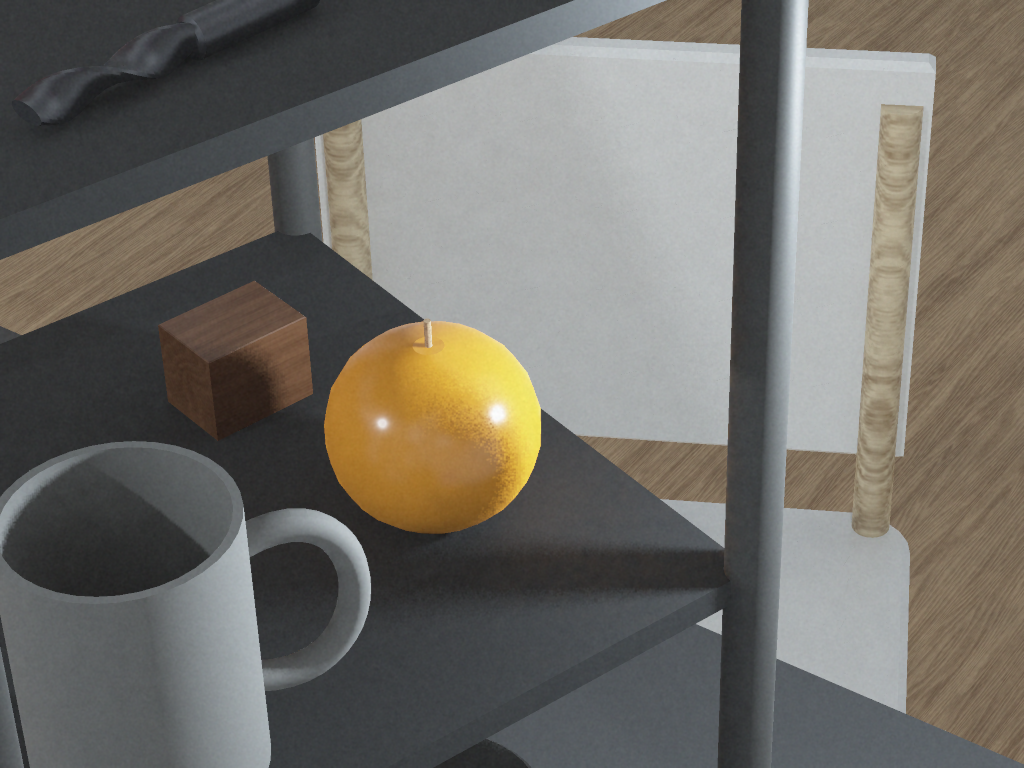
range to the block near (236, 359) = 89.4 centimeters.
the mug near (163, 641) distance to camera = 70.3 centimeters.
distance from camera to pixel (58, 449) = 90.6 centimeters.
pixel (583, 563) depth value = 84.7 centimeters.
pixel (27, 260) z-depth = 303.1 centimeters.
